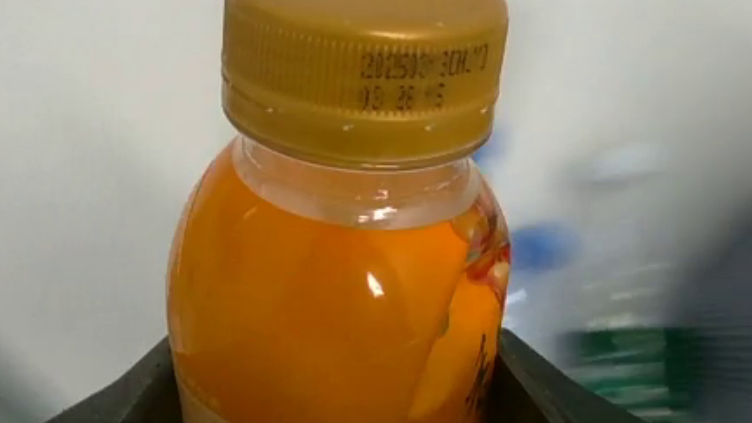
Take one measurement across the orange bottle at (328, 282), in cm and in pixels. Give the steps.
True span ≈ 5.2 cm
Endpoints: (171, 255), (501, 313)
Apparent span = √((501 − 171)² + (313 − 255)²) = 335 px
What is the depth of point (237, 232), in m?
0.10
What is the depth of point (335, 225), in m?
0.09
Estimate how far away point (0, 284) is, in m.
0.41
